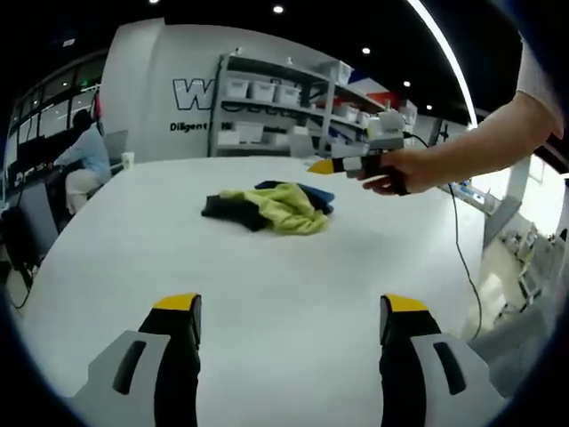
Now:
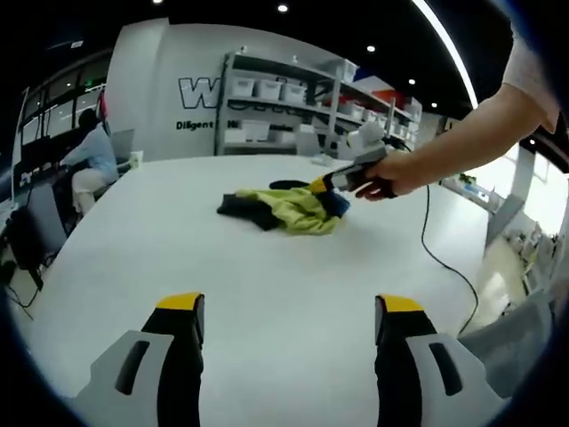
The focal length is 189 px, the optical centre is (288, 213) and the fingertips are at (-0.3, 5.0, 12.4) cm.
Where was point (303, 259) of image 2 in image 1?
[292, 260]
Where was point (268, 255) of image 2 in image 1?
[257, 256]
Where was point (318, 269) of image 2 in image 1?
[307, 271]
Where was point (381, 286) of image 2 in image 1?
[376, 287]
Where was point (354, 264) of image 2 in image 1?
[345, 265]
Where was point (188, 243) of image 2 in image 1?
[173, 245]
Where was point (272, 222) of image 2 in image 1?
[259, 223]
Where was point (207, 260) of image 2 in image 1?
[193, 262]
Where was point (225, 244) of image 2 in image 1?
[211, 246]
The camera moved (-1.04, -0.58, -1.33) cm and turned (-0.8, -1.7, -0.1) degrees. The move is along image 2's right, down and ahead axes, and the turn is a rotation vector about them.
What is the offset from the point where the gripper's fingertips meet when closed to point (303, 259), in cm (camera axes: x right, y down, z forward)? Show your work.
In image 1: (292, 260)
Lens distortion: small
With the camera's turn undone = (292, 260) rotated by (0.8, 1.7, 0.1) degrees = (298, 257)
Parallax in x = 298 - 303 = -5 px, too small to triangulate
Depth by eye ≈ 30.2 cm
Right of the camera ≈ 2.5 cm
Down from the camera ≈ 7.6 cm
Offset = (right, down, depth) - fingertips = (2.5, 7.6, 30.2) - (-0.3, 5.0, 12.4) = (2.8, 2.6, 17.8) cm
Between the fingers? no
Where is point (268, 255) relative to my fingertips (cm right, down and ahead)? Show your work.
In image 1: (257, 256)
Lens distortion: small
With the camera's turn undone = (257, 256) rotated by (0.8, 1.7, 0.1) degrees = (263, 253)
Parallax in x = 263 - 268 = -5 px, too small to triangulate
Depth by eye ≈ 30.1 cm
Right of the camera ≈ -3.3 cm
Down from the camera ≈ 6.9 cm
Offset = (right, down, depth) - fingertips = (-3.3, 6.9, 30.1) - (-0.3, 5.0, 12.4) = (-3.0, 1.9, 17.7) cm
Between the fingers? no
